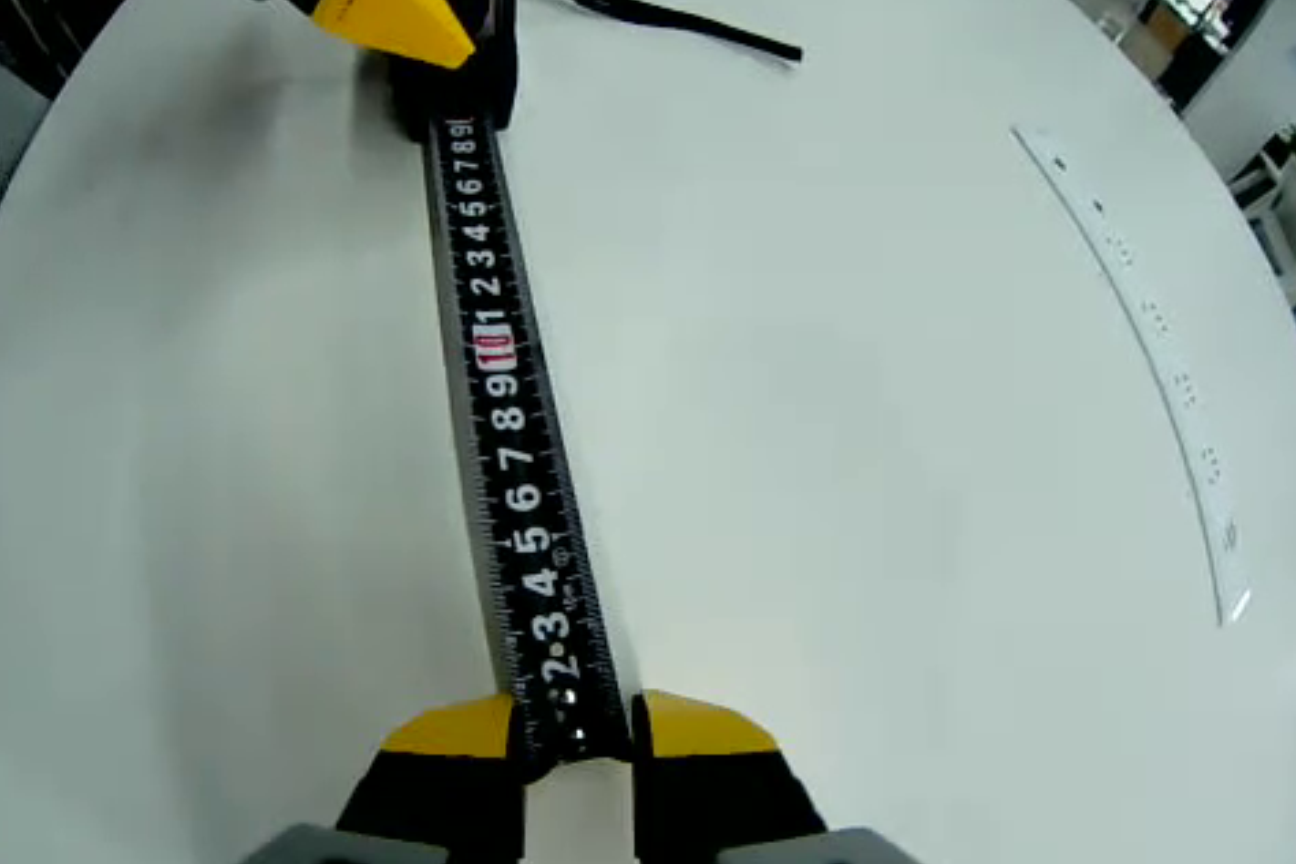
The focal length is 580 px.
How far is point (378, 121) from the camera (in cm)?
18.7
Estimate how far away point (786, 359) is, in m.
0.161
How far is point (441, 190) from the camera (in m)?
0.164
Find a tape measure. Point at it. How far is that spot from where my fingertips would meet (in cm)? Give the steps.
Where the fingertips would meet: pixel (603, 688), depth ≈ 12.5 cm
Tape measure: pixel (531, 556), depth ≈ 12.0 cm
Ahead = object depth - fingertip depth = 12.0 - 12.5 = -0.5 cm
Right of the fingertips ≈ -1.6 cm
Down from the fingertips ≈ -3.4 cm
Straight-line distance = √(ahead² + right² + down²) = √((-0.5)² + (-1.6)² + (-3.4)²) = 3.8 cm
